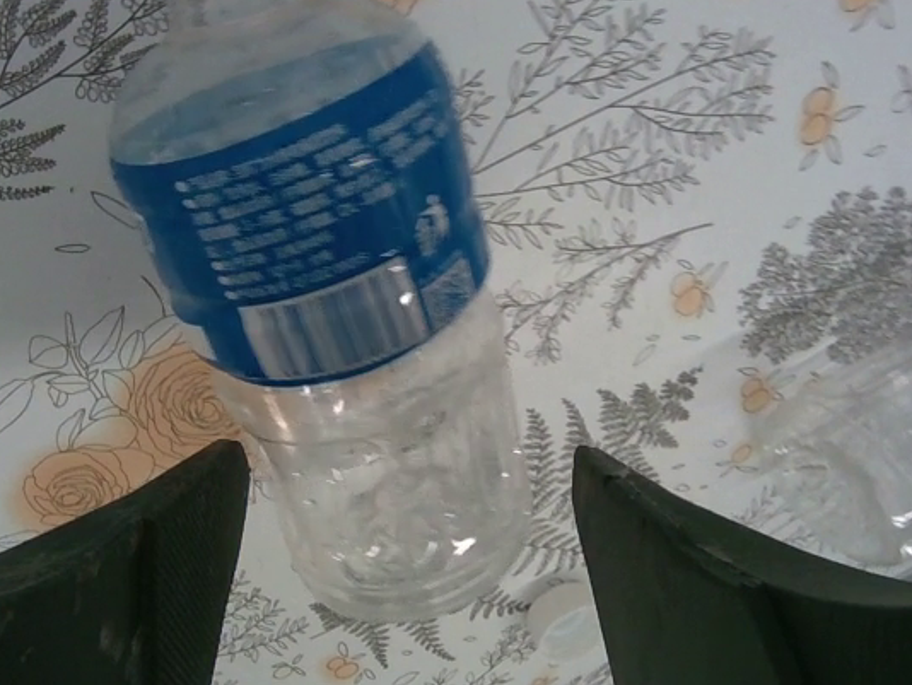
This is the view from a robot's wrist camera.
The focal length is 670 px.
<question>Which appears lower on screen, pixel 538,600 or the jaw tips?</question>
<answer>pixel 538,600</answer>
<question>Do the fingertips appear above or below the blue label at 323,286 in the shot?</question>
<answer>below</answer>
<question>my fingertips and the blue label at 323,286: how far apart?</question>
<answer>about 2.1 inches</answer>
